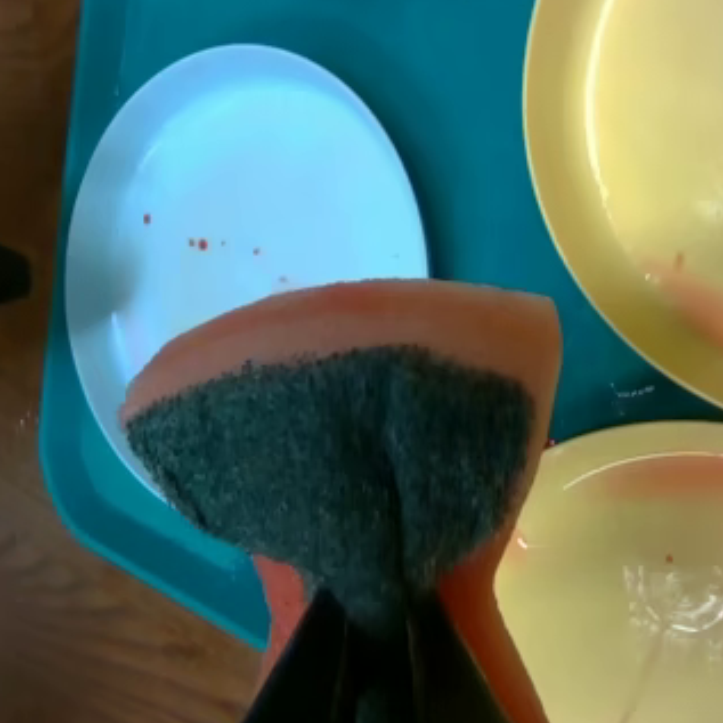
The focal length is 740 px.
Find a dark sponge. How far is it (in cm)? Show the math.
Pixel: (343, 459)
Endpoints: (227, 374), (490, 534)
Size in pixels = √((490 - 227)² + (534 - 374)²) = 308 px
True size ≈ 3.7 cm
Depth = focal length × true size / size in pixels = 740 × 3.7 / 308 = 8.9 cm
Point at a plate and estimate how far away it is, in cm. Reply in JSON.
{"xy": [247, 199], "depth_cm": 30.1}
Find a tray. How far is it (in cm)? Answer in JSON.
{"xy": [404, 14], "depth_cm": 26.3}
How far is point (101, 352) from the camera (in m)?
0.345
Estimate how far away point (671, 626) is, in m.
0.223
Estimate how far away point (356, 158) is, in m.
0.271
